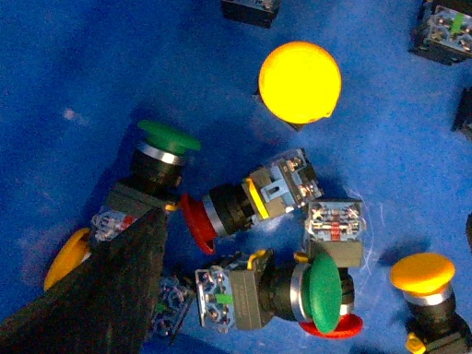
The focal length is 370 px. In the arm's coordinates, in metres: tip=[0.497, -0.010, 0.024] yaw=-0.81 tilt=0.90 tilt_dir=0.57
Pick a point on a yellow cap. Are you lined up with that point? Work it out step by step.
Yellow cap: at (300, 82)
Going straight down, the gripper lands at: (240, 247)
Gap right in the picture ≈ 0.008 m
Gap up in the picture ≈ 0.061 m
Picture right, in the arm's axes = (cos(yaw), sin(yaw)) = (cos(-0.81), sin(-0.81)) = (0.689, -0.724)
Picture up, in the arm's axes = (-sin(yaw), cos(yaw)) = (0.724, 0.689)
Move = gap right · picture right + gap up · picture up = 0.008 · (0.689, -0.724) + 0.061 · (0.724, 0.689) = (0.050, 0.036) m
Target = tip + move = (0.497, -0.010) + (0.050, 0.036) = (0.547, 0.026) m
Length of the move = √(0.050² + 0.036²) = 0.062 m
Lined up (within 0.02 m)? 0.062 ≥ 0.02, so no
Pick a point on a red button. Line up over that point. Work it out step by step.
Red button: at (197, 223)
Going straight down, the gripper lands at: (240, 247)
Gap right in the picture ≈ -0.027 m
Gap up in the picture ≈ 0.009 m
Picture right, in the arm's axes = (cos(yaw), sin(yaw)) = (cos(-0.81), sin(-0.81)) = (0.689, -0.724)
Picture up, in the arm's axes = (-sin(yaw), cos(yaw)) = (0.724, 0.689)
Move = gap right · picture right + gap up · picture up = -0.027 · (0.689, -0.724) + 0.009 · (0.724, 0.689) = (-0.012, 0.026) m
Target = tip + move = (0.497, -0.010) + (-0.012, 0.026) = (0.485, 0.016) m
Length of the move = √((-0.012)² + 0.026²) = 0.029 m
Lined up already (within 0.02 m)? 0.029 ≥ 0.02, so no
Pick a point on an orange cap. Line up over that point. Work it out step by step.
Orange cap: at (422, 274)
Going straight down, the gripper lands at: (240, 247)
Gap right in the picture ≈ 0.098 m
Gap up in the picture ≈ -0.015 m
Picture right, in the arm's axes = (cos(yaw), sin(yaw)) = (cos(-0.81), sin(-0.81)) = (0.689, -0.724)
Picture up, in the arm's axes = (-sin(yaw), cos(yaw)) = (0.724, 0.689)
Move = gap right · picture right + gap up · picture up = 0.098 · (0.689, -0.724) + (-0.015) · (0.724, 0.689) = (0.057, -0.081) m
Target = tip + move = (0.497, -0.010) + (0.057, -0.081) = (0.554, -0.091) m
Length of the move = √(0.057² + (-0.081)²) = 0.099 m
Lined up already (within 0.02 m)? 0.099 ≥ 0.02, so no
